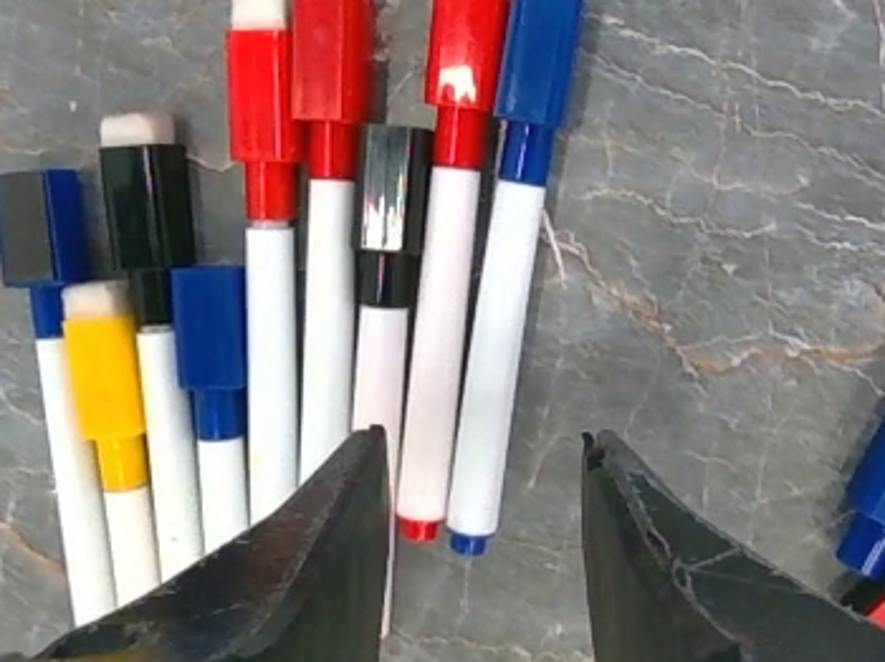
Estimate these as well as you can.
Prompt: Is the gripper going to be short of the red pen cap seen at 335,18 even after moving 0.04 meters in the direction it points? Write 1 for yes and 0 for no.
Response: 1

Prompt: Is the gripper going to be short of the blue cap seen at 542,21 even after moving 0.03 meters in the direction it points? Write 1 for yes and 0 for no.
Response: 1

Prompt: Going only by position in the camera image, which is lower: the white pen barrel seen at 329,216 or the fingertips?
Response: The fingertips are lower in the camera image.

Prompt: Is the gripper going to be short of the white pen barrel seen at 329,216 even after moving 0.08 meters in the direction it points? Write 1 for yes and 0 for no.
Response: 0

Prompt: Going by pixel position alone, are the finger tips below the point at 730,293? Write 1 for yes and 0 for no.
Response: 1.

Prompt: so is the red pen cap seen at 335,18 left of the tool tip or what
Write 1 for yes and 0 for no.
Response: 1

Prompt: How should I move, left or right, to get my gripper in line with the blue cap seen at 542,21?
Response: Right.

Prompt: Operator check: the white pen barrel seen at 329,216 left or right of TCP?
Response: Left, no doubt.

